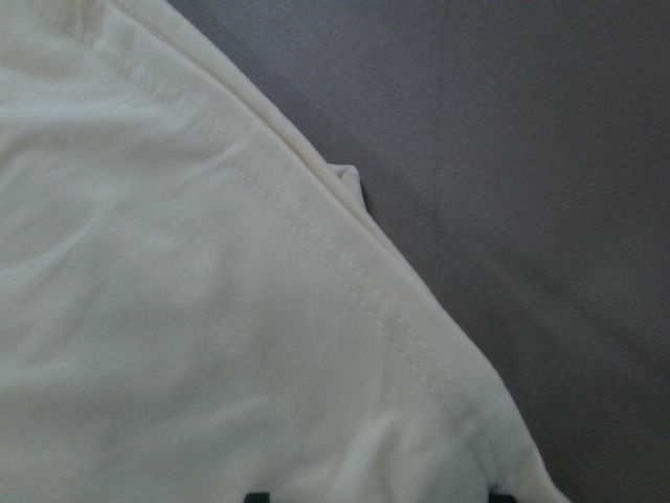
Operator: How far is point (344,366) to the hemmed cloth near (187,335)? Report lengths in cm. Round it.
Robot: 5 cm
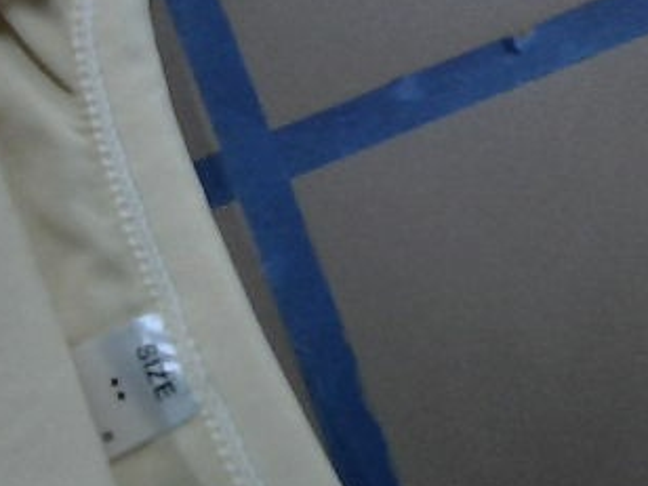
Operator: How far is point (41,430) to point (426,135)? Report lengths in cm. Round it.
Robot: 8 cm
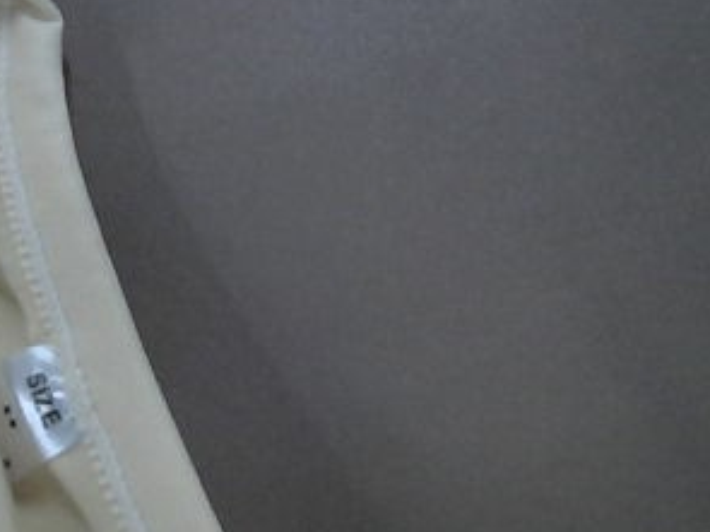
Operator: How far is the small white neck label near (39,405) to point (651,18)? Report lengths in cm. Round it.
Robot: 14 cm
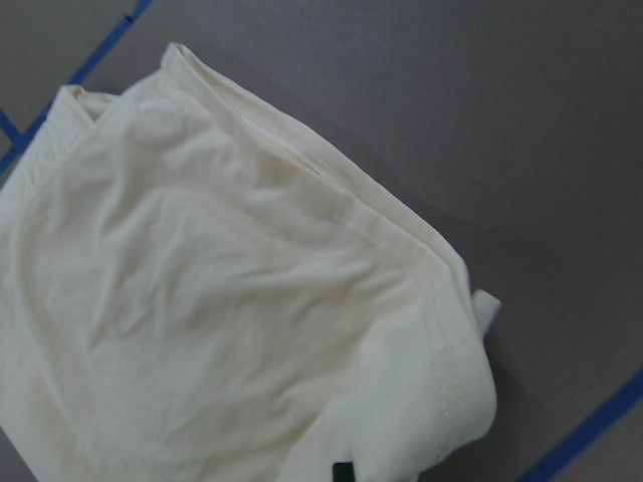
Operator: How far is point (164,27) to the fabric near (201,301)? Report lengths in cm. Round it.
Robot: 20 cm
